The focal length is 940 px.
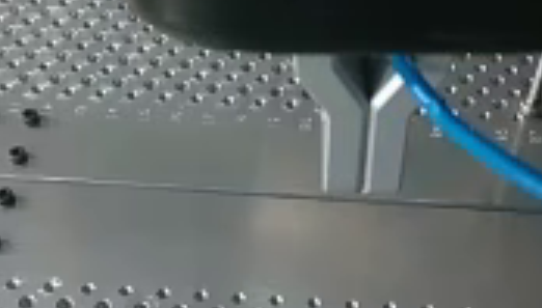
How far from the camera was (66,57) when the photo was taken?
61.2 cm

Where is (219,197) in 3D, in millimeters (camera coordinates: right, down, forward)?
(-29, 25, 543)

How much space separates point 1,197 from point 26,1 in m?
0.167

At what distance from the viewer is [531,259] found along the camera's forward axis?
51.7 centimetres

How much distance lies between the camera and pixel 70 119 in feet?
1.899

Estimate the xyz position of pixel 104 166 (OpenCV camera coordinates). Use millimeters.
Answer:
(-98, 7, 557)

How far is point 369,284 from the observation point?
1.663ft

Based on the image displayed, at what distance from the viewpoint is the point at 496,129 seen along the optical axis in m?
0.575

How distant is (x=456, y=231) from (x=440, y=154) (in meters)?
0.056

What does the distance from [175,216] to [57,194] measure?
0.070 m

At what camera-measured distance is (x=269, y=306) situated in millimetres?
499

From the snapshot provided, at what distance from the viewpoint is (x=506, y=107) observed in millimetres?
587

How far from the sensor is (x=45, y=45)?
620mm

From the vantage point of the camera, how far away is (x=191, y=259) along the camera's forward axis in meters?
0.517

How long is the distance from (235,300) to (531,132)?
0.211m

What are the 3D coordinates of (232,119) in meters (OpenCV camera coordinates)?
(-0.024, -0.021, 0.579)

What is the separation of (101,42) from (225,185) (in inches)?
5.72
